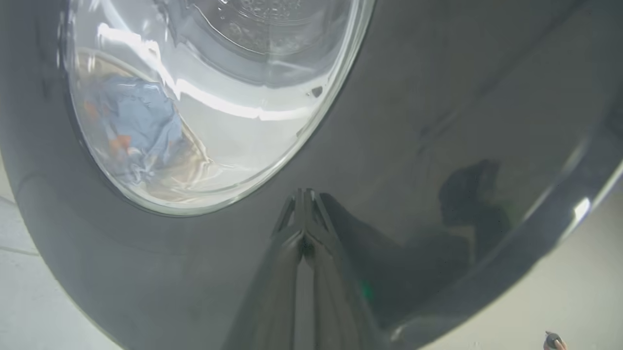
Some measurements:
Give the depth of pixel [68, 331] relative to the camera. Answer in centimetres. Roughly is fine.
approx. 42 centimeters

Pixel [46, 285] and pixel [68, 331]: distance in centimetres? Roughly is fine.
approx. 10 centimeters

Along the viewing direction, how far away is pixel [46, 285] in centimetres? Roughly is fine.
approx. 41 centimeters

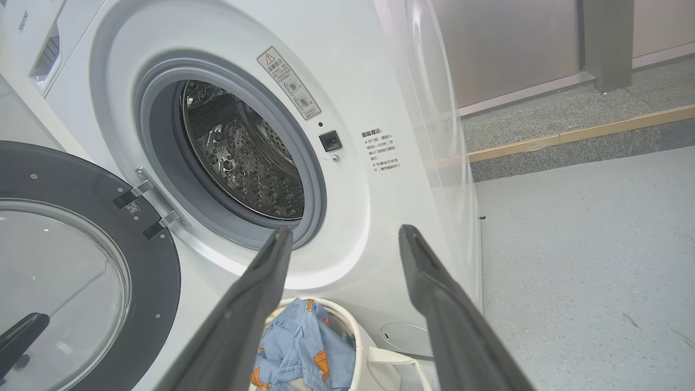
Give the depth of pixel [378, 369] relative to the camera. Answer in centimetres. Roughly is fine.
approx. 40 centimeters

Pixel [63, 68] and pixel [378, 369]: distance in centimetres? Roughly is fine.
approx. 67 centimeters

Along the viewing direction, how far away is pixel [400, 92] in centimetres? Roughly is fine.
approx. 24 centimeters

